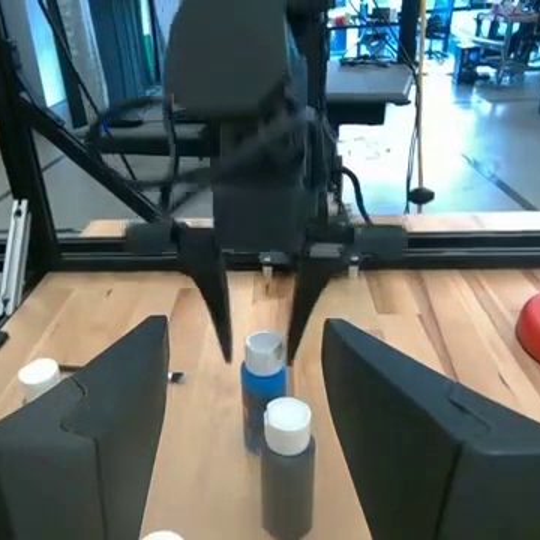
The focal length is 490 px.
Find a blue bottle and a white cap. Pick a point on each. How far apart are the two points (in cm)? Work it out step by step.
Blue bottle: at (264, 360), depth ~ 33.3 cm
White cap: at (288, 414), depth ~ 28.0 cm
Offset across the image ~ 2.3 cm
Depth offset = 33.3 - 28.0 = 5.3 cm
Distance = sqrt(offset across the image**2 + depth offset**2) = sqrt(2.3**2 + 5.3**2) = 5.8 cm
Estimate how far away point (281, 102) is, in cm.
23.1
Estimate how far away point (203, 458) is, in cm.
38.2
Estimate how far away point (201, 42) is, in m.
0.226
